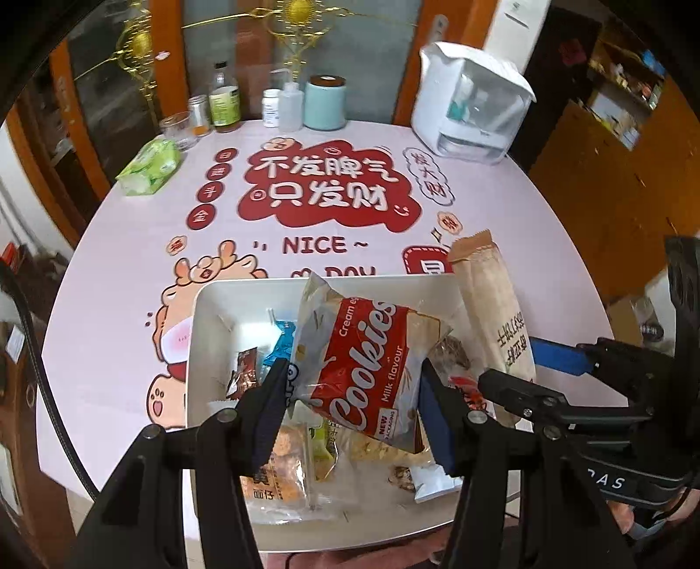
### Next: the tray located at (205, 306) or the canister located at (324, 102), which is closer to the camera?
The closer one is the tray.

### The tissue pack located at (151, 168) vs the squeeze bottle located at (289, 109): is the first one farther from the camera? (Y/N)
N

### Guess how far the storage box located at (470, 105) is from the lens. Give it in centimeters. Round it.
That's 47 cm.

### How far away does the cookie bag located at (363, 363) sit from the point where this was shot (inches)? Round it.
About 4 in from the camera.

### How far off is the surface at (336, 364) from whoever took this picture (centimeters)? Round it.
Roughly 11 cm.

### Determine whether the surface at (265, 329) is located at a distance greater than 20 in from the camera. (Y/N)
N

